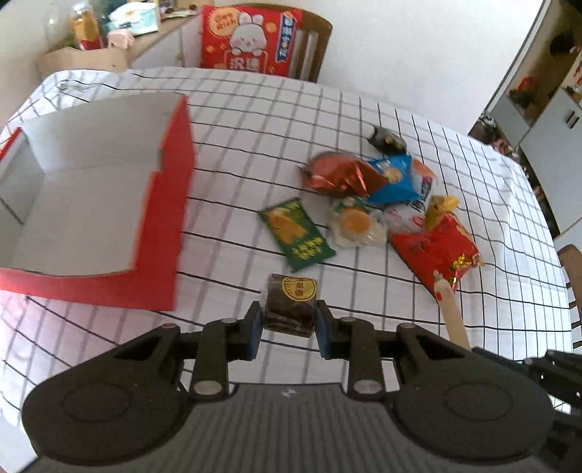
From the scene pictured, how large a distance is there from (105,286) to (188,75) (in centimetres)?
46.7

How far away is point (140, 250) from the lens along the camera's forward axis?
0.548 feet

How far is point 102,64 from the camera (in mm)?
420

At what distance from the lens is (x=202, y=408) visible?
5.0cm

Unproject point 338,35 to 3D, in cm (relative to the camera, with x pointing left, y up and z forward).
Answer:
(-19.5, 80.5, 82.0)

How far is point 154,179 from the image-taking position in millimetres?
192

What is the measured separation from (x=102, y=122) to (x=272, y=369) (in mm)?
345

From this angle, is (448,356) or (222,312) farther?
(222,312)

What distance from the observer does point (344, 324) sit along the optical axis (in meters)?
0.106

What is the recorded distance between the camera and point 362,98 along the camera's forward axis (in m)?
0.469

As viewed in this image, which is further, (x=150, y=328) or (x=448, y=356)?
(x=150, y=328)

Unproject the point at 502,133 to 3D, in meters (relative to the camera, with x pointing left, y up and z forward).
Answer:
(-2.137, 1.089, 1.919)

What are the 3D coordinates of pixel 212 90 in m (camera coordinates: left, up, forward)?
(0.137, 0.275, 0.424)

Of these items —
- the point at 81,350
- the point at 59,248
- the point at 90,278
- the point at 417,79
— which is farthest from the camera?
the point at 417,79

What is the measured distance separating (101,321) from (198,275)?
0.120 m

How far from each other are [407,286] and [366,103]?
364 millimetres

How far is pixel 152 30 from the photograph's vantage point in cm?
51.6

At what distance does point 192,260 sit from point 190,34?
0.840 m

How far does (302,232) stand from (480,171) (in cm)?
41.0

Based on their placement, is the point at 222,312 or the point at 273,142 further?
the point at 273,142

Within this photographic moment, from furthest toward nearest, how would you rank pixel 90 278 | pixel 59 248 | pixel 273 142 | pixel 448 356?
pixel 273 142, pixel 59 248, pixel 90 278, pixel 448 356

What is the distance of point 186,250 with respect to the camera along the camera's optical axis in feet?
0.914

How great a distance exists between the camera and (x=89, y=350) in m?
0.209
